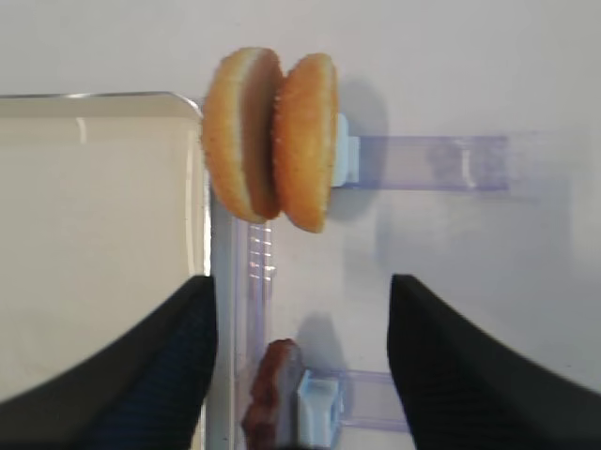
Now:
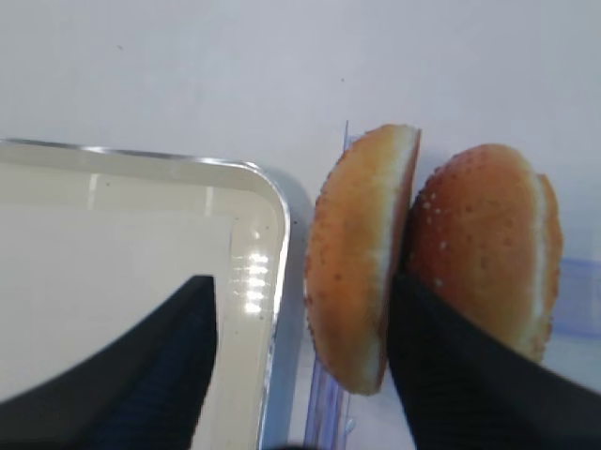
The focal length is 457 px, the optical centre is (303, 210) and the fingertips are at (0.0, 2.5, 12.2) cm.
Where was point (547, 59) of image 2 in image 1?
out of view
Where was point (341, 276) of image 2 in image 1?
[215, 139]
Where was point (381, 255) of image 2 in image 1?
[234, 122]
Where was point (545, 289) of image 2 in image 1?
[329, 130]
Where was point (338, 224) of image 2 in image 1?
[211, 109]
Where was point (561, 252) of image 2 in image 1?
[337, 108]
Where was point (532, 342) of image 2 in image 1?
[327, 162]
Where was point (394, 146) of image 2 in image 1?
[242, 58]
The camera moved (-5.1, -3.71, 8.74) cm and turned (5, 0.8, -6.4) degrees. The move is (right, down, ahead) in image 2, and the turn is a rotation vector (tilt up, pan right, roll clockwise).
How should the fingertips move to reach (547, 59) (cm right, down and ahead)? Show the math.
Same point in image 1: out of view, so can't triangulate
Depth by eye: about 21.4 cm
Right of the camera = (x - centre x) * depth / focal length = (547 - 303) * 21.4 / 457 = 11.4 cm
Down from the camera = (y - centre y) * depth / focal length = (59 - 210) * 21.4 / 457 = -7.1 cm
Offset = (right, down, depth) - fingertips = (11.4, -7.1, 21.4) - (0.0, 2.5, 12.2) = (11.4, -9.6, 9.2) cm
Between the fingers? no
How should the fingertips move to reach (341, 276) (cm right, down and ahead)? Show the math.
Same point in image 1: (215, 139)
Lens distortion: small
Corrected for the turn = (215, 139) rotated by (-5, -0.8, 6.4) degrees = (216, 170)
Parallax in x = 216 - 341 = -125 px
Pixels from centre = 216 - 303 = -87 px
Depth = (focal length * move right - pixels from centre * move ahead) / parallax = (457 * (-5.1) - (-87) * 8.74) / (-125) = (-2330.7 - (-760.38)) / (-125) = -1570.32 / (-125) = 12.6 cm
Right of the camera = (x - centre x) * depth / focal length = (341 - 303) * 12.6 / 457 = 1.0 cm
Down from the camera = (y - centre y) * depth / focal length = (276 - 210) * 12.6 / 457 = 1.8 cm
Offset = (right, down, depth) - fingertips = (1.0, 1.8, 12.6) - (0.0, 2.5, 12.2) = (1.0, -0.7, 0.4) cm
Between the fingers? maybe
